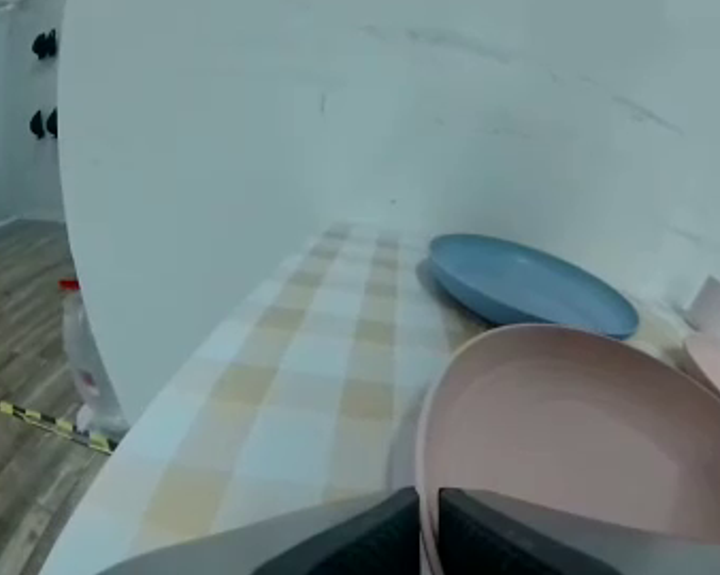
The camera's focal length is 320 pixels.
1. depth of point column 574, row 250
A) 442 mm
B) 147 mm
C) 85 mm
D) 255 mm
A) 442 mm
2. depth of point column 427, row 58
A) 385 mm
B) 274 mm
A) 385 mm
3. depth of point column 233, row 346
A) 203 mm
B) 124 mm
A) 203 mm
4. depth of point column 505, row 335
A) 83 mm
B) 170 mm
B) 170 mm
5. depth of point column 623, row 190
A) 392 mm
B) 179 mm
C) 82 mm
A) 392 mm
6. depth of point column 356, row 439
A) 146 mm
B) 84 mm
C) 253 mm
A) 146 mm
